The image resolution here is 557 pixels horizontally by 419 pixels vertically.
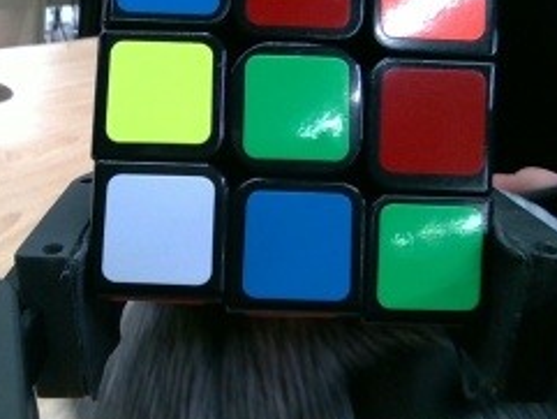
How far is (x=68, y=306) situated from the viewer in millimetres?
71

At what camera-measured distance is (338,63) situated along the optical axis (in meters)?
0.077

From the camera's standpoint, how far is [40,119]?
0.387 metres

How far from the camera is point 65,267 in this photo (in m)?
0.069

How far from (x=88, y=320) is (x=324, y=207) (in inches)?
1.59

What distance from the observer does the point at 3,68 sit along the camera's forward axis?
1.469 ft

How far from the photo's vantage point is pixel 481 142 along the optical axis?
0.080m

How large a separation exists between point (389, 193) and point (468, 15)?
0.030 metres

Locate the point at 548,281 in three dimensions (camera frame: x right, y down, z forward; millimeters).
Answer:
(35, 9, 71)

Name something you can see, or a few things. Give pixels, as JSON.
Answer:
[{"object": "grey woven cloth", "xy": [276, 392]}]

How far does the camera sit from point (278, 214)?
3.04 inches

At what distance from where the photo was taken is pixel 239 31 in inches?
3.03

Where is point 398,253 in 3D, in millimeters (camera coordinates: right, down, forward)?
(18, 7, 78)
